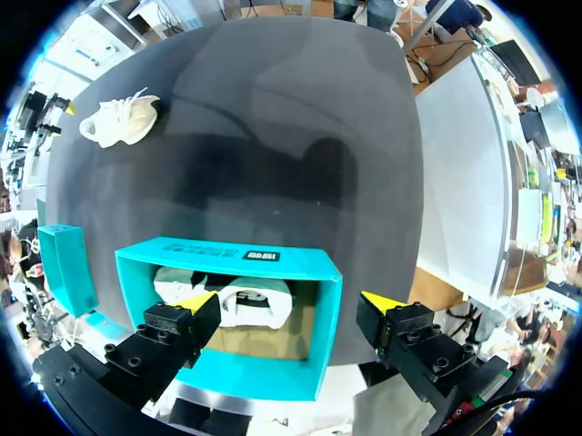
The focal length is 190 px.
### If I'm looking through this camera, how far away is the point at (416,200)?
around 359 mm

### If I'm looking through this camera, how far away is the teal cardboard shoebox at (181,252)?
around 275 mm

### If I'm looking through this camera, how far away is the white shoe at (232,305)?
around 282 mm

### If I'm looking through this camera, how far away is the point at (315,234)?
around 366 mm

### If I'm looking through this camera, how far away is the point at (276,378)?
around 327 mm

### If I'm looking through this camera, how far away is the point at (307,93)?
around 336 mm

